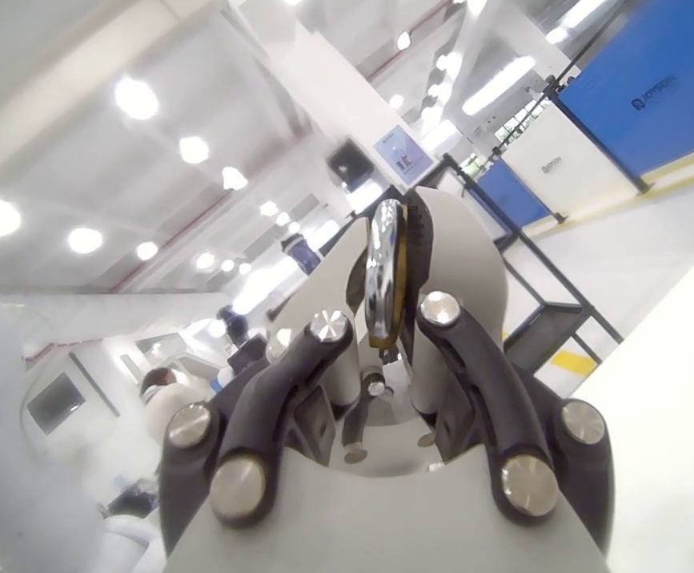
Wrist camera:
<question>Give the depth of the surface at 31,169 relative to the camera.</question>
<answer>Close to 327 centimetres.</answer>
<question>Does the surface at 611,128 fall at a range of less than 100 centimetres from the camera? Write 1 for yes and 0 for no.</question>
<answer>0</answer>
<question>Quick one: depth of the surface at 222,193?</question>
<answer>The camera is 548 centimetres from the surface at 222,193.</answer>
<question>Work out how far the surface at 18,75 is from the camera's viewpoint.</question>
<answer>That's 259 centimetres.</answer>
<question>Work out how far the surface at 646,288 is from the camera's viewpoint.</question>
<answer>The surface at 646,288 sits about 178 centimetres away.</answer>
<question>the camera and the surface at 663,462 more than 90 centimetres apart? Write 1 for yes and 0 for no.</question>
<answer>0</answer>
